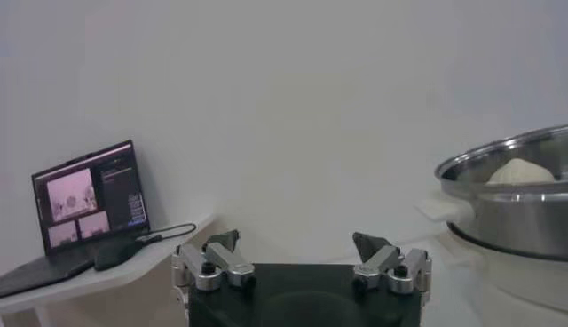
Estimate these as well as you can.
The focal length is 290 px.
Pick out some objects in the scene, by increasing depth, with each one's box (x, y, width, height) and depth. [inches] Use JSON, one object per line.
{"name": "stainless steel steamer pot", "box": [435, 125, 133, 136], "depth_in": 10.6}
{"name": "white steamed bun", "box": [487, 158, 69, 26], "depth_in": 16.1}
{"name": "black computer mouse", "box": [94, 237, 52, 34], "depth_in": 21.3}
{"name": "black laptop", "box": [0, 140, 149, 158], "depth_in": 32.7}

